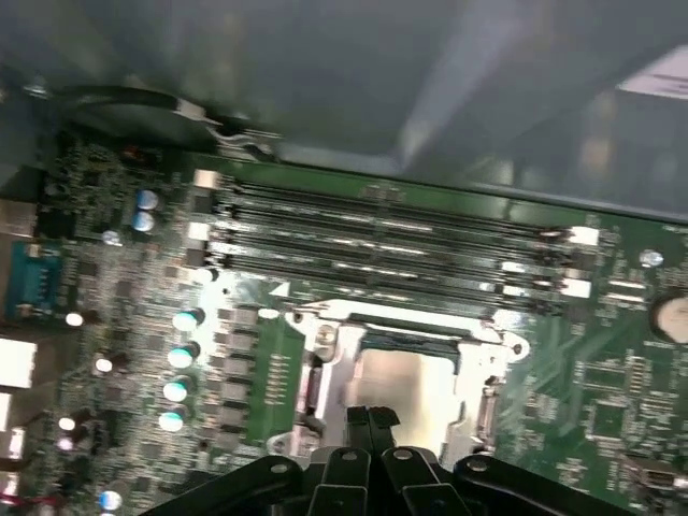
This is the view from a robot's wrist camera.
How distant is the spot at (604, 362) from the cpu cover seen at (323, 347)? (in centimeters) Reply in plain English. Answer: A string stretched from the cpu cover seen at (323, 347) to the spot at (604, 362) would measure 12.2 centimeters.
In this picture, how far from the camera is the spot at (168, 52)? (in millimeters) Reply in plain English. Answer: The range from the camera to the spot at (168, 52) is 100 millimeters.
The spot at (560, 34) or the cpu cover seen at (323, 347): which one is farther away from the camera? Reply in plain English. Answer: When the spot at (560, 34) and the cpu cover seen at (323, 347) are compared by camera distance, the farther is the cpu cover seen at (323, 347).
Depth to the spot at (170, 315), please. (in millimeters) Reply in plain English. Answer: The spot at (170, 315) is at a depth of 179 millimeters.
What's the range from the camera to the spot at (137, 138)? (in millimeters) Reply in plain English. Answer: The distance from the camera to the spot at (137, 138) is 170 millimeters.
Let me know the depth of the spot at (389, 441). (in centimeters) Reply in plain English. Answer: Measured from the camera, the spot at (389, 441) is 12.5 centimeters away.
